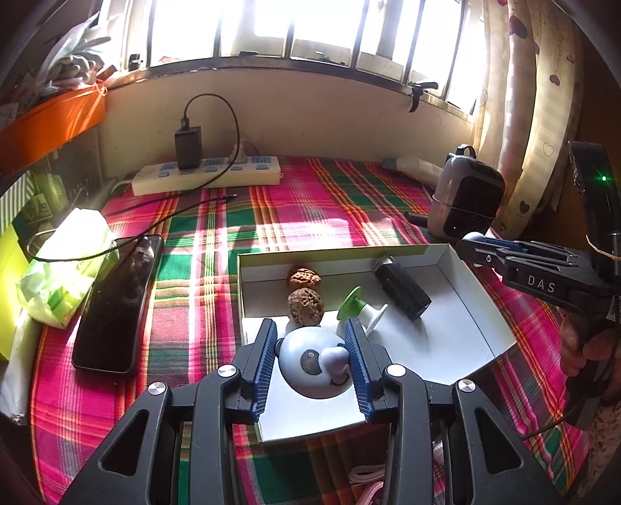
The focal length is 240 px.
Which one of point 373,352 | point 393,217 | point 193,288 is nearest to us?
point 373,352

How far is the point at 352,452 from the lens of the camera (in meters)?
0.12

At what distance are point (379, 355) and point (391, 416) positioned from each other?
2.8 centimetres

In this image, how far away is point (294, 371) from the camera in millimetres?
103

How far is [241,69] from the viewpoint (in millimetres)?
324

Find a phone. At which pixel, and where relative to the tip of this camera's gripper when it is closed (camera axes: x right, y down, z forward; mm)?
[117, 303], offset (-184, 3, 40)

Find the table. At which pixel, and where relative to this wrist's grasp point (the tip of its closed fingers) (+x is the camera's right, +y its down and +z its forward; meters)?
(272, 218), offset (-0.048, -0.093, 0.169)

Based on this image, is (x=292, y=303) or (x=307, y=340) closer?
(x=307, y=340)

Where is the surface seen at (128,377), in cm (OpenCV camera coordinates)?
(-14.3, 8.9, 13.1)

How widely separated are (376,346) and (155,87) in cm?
52.1

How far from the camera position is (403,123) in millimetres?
473

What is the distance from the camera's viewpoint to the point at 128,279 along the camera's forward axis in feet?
0.62

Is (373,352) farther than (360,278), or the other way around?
(360,278)

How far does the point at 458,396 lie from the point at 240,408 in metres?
0.07

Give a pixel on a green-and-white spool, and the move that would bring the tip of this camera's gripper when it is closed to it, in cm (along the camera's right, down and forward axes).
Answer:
(359, 307), offset (4.0, 0.0, 5.5)

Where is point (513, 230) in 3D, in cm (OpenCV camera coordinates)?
(82.5, -13.7, 70.2)

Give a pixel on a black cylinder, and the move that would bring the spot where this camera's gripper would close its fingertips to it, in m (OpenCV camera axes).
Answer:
[402,288], offset (0.086, -0.012, 0.079)

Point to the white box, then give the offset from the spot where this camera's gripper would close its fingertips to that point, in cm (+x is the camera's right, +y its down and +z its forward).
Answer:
[477, 303], offset (18.6, 0.9, 8.5)

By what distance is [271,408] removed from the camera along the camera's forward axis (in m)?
0.14

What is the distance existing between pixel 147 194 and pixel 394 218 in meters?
0.40

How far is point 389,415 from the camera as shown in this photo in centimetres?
6.4

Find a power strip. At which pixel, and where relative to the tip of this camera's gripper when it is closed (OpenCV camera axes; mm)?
(206,175), offset (-162, -173, 200)

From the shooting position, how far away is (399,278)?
0.703 feet
